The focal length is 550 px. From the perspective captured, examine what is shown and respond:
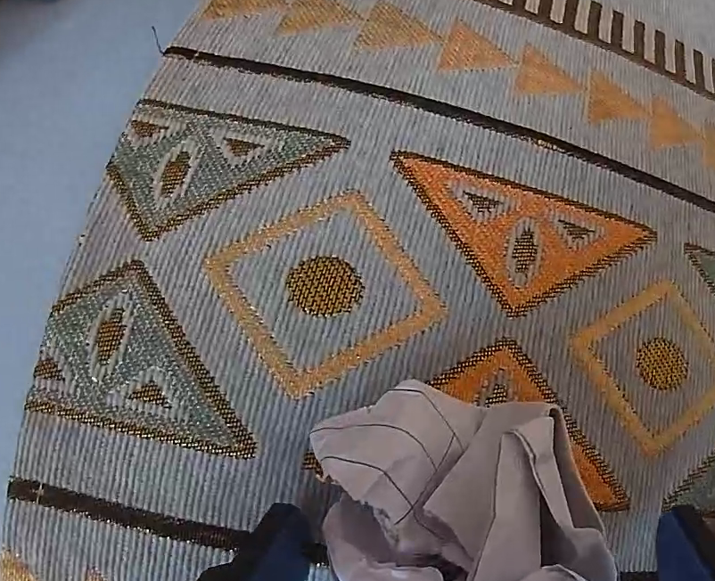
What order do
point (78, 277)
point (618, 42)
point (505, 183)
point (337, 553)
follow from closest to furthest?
1. point (337, 553)
2. point (78, 277)
3. point (505, 183)
4. point (618, 42)

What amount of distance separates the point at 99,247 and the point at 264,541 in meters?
0.087

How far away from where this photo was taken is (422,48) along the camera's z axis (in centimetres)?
16.9

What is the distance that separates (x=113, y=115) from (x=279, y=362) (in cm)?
9.2

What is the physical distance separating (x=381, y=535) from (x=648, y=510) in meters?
0.083

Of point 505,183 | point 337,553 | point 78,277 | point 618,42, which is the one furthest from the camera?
point 618,42

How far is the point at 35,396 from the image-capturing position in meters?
0.122

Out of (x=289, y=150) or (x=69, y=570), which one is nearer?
(x=69, y=570)

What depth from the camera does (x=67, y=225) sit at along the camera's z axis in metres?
0.137

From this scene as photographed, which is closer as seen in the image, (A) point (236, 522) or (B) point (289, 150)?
(A) point (236, 522)

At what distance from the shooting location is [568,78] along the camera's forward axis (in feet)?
0.570

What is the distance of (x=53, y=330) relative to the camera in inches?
5.02

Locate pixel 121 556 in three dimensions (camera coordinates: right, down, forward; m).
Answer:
(-0.060, 0.060, 0.112)

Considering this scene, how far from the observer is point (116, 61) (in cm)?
15.5

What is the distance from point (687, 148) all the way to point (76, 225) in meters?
0.204

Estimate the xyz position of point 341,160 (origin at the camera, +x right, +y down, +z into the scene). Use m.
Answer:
(-0.006, -0.036, 0.151)

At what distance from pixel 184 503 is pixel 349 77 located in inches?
5.00

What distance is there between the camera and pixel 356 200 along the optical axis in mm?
148

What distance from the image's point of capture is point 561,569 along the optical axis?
8.1 cm

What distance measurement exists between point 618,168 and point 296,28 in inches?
4.56

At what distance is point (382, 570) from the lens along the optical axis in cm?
8.5

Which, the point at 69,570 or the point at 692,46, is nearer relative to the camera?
the point at 69,570

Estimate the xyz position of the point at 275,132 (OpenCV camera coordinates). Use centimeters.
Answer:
(-2.4, -4.5, 15.2)
